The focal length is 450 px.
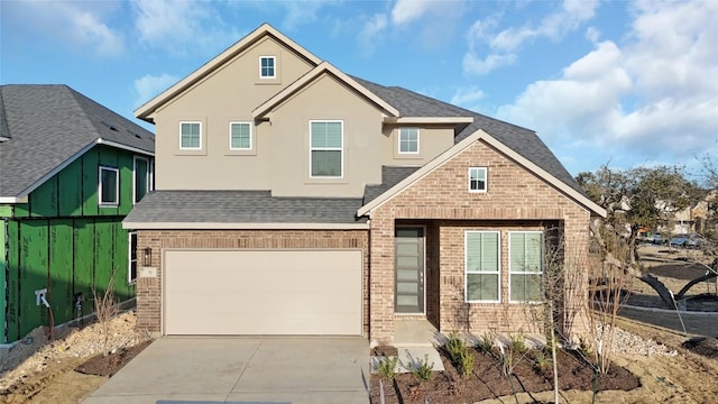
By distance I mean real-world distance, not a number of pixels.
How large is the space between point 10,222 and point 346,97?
824 centimetres

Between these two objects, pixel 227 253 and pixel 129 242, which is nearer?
pixel 227 253

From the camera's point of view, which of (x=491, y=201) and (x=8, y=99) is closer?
(x=491, y=201)

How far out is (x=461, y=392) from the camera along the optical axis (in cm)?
723

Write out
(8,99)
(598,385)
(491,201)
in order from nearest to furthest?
(598,385) < (491,201) < (8,99)

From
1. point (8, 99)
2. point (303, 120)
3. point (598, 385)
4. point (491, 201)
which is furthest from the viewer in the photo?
point (8, 99)

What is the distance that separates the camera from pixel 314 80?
1133cm

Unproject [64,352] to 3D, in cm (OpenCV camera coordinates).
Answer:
(-630, 323, 962)

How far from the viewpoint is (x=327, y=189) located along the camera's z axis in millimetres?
11531

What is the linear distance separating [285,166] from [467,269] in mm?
5178

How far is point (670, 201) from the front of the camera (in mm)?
23250

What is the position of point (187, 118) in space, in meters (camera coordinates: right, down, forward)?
(-4.60, -2.25, 12.09)

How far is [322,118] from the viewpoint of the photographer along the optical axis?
1143 centimetres

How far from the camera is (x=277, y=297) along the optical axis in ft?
34.6

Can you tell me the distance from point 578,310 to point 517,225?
7.37 ft

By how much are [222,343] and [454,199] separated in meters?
6.01

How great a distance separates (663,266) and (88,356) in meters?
28.6

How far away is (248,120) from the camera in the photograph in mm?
12109

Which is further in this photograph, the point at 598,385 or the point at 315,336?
the point at 315,336

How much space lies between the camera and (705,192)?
11.9 metres

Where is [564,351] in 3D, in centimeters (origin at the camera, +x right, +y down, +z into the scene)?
(420, 305, 916)

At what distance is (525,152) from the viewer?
513 inches

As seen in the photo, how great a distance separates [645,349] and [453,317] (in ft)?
13.1
